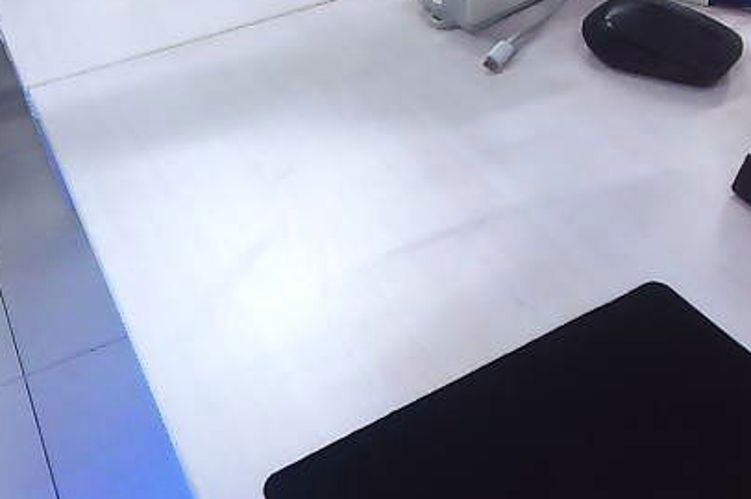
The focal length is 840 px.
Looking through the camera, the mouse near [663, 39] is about 21 in away.
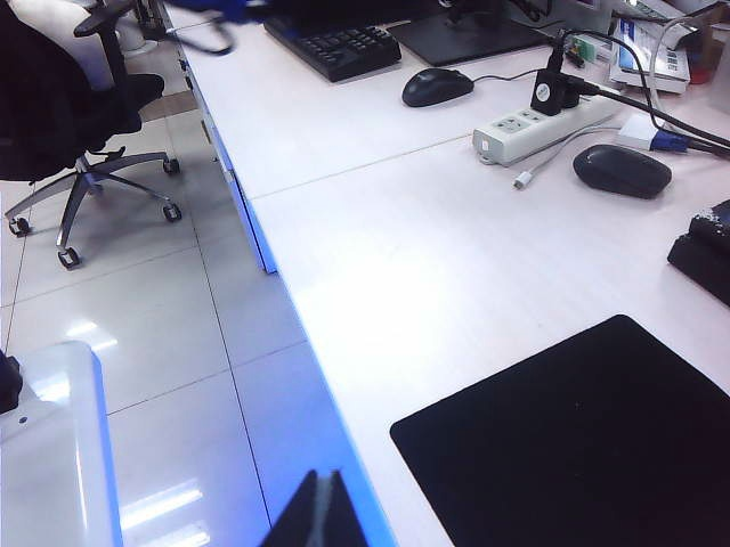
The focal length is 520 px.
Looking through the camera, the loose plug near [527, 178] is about 23 in away.
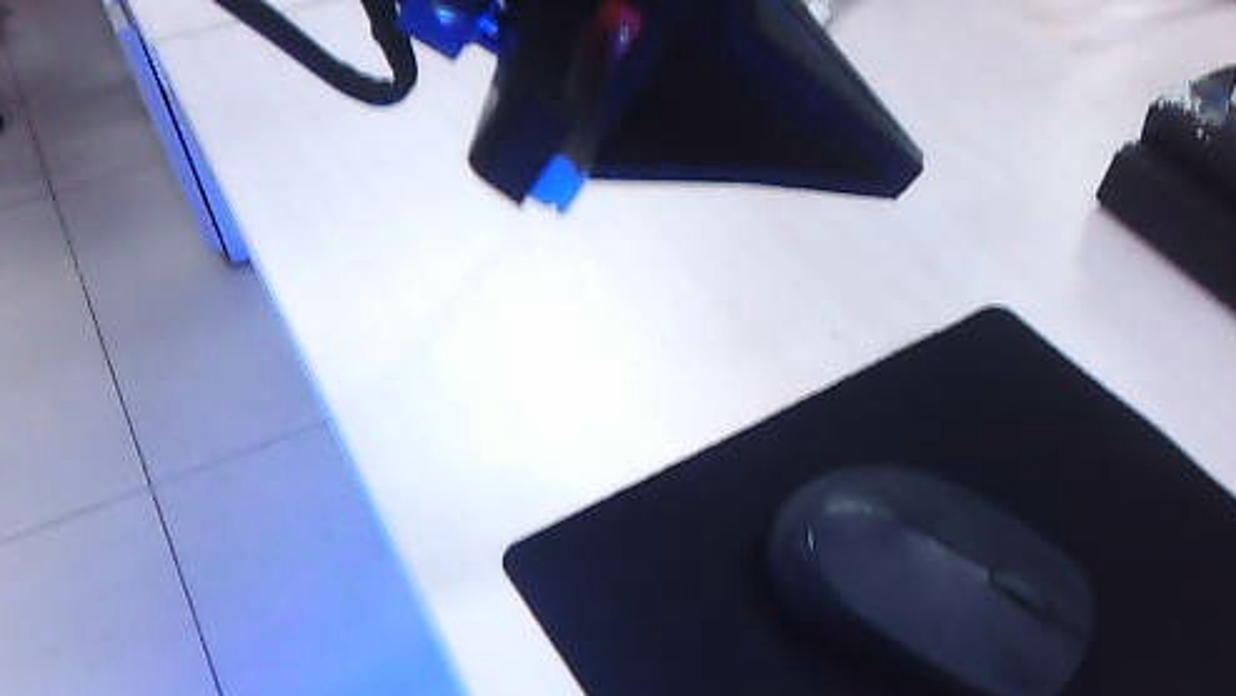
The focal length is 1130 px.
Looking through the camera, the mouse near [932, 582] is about 13 in away.
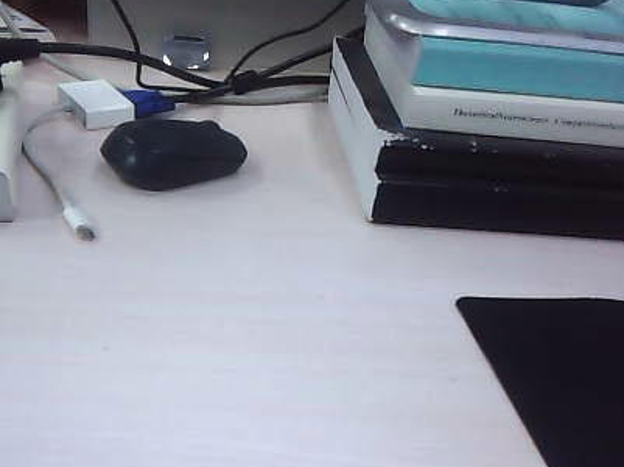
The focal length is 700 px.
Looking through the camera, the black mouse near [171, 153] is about 17 in away.
